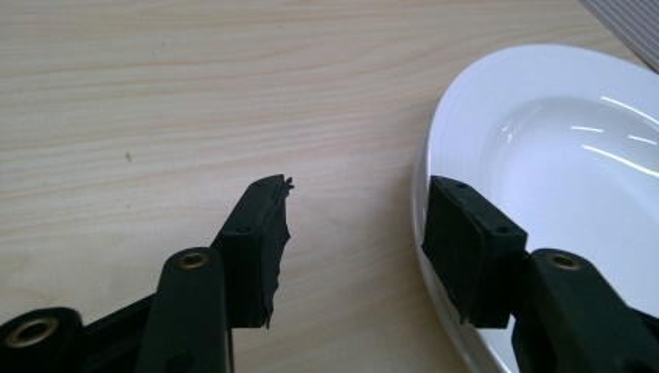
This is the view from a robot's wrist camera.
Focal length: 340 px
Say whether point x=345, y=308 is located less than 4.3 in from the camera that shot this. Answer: no
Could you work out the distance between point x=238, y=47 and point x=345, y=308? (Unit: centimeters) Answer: 18.2 cm
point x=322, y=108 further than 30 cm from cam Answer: no
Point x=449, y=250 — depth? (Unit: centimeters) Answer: 8.9 cm
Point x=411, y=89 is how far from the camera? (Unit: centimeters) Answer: 23.7 cm
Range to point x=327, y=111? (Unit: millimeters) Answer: 216 mm
